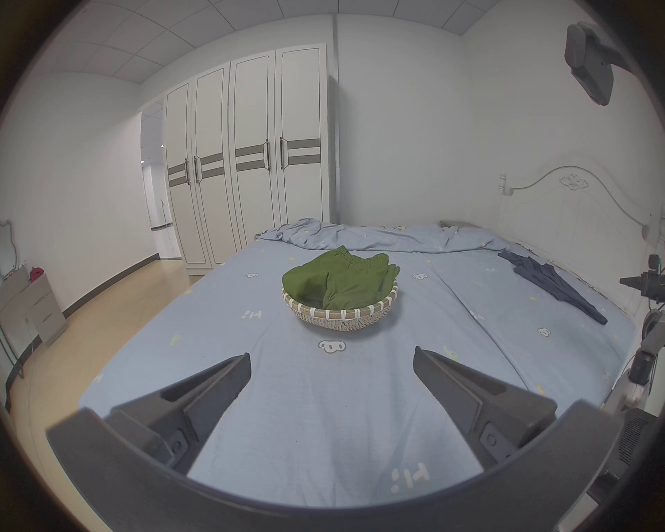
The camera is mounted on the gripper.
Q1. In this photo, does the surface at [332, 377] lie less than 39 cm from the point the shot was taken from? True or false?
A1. true

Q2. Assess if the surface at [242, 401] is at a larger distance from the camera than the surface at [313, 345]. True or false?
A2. false

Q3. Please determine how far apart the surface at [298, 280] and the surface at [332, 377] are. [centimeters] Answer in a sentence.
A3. It's about 20.2 cm.

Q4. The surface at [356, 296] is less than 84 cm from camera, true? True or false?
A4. true

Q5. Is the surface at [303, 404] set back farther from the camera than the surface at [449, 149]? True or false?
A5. false

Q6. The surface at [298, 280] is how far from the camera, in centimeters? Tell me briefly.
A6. Depth: 37.9 cm.

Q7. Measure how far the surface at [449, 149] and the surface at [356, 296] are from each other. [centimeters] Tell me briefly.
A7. 212.6 cm

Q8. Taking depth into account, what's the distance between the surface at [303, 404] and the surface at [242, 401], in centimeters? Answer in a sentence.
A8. I get 10.0 cm.

